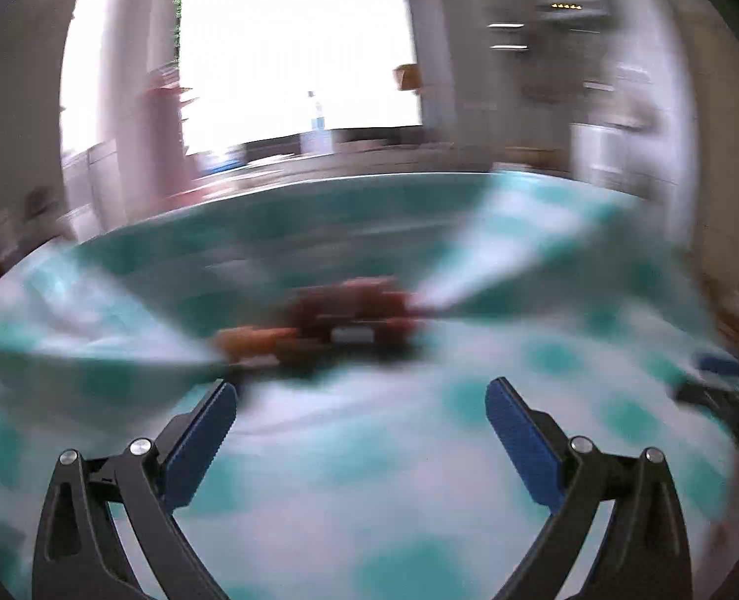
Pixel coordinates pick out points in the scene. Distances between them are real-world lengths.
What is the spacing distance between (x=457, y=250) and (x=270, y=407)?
330 mm

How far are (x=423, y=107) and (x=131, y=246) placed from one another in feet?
4.074

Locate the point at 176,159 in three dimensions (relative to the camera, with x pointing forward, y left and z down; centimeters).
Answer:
(46.7, 38.2, -28.0)

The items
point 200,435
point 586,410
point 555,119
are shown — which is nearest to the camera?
point 200,435

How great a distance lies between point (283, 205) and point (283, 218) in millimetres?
20

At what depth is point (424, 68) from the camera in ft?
3.350

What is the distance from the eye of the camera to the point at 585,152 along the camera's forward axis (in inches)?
32.90

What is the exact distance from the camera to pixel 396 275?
39.5cm

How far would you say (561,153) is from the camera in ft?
2.943

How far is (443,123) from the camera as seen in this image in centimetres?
109.0

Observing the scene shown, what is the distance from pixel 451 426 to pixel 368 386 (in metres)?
0.086

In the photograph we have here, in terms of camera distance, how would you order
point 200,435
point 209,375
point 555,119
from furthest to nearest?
point 555,119 > point 209,375 > point 200,435

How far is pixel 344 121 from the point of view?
102.7cm

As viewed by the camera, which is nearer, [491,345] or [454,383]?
[454,383]

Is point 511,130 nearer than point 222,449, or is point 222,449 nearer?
point 222,449

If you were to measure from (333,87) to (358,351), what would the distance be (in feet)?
3.598

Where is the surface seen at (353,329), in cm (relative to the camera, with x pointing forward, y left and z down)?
(30.5, 1.6, 3.0)

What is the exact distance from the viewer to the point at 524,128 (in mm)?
1035

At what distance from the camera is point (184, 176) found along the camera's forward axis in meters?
0.490

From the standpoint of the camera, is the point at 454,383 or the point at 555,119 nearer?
the point at 454,383

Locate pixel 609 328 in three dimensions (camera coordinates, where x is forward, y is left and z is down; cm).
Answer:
(28.8, -29.6, 3.6)

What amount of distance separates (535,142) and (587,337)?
117.0 centimetres

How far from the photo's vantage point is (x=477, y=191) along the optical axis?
1.617ft
